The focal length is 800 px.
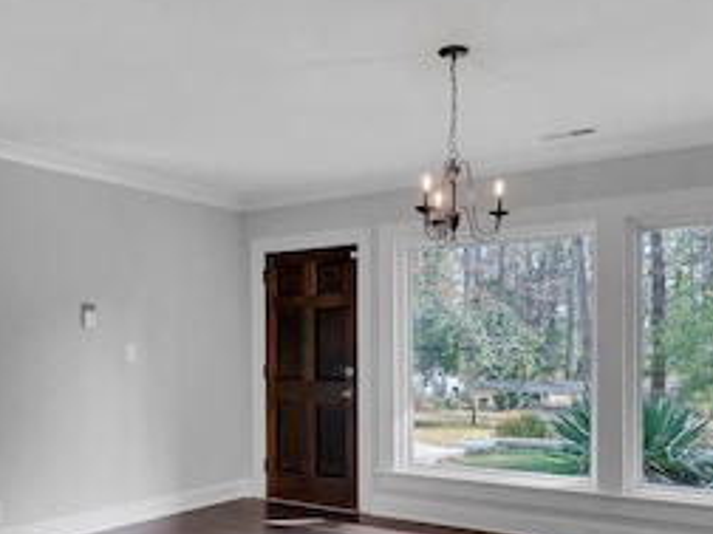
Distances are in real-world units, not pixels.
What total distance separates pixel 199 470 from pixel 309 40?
395 cm

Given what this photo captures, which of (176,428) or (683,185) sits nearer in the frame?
(683,185)

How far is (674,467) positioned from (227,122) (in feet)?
11.3

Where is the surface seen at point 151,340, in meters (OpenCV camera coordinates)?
(-1.54, 0.57, 5.96)

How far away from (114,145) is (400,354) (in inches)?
99.0

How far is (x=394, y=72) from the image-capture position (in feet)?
12.6

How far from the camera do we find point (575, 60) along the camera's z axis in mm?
3716

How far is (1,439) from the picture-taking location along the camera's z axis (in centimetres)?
486

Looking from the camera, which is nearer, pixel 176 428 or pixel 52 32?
pixel 52 32

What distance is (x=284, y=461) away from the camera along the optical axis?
6537 millimetres

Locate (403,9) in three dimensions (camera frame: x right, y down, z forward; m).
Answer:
(0.18, -0.96, 3.18)

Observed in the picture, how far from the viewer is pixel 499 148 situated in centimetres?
529

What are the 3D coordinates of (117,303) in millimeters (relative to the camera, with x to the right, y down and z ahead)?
(-1713, 283, 5703)

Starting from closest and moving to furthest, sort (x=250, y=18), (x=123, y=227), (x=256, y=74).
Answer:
(x=250, y=18), (x=256, y=74), (x=123, y=227)

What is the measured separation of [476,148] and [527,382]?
1.64m

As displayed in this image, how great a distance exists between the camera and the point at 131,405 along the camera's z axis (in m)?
5.75

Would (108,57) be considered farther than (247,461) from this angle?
No

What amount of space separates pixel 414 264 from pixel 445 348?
0.70m

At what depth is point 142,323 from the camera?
5.89 metres

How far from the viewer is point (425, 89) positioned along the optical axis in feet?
13.4

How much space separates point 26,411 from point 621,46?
4.02 metres

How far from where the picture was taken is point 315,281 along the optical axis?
6474 mm

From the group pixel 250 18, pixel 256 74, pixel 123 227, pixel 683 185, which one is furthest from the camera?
pixel 123 227
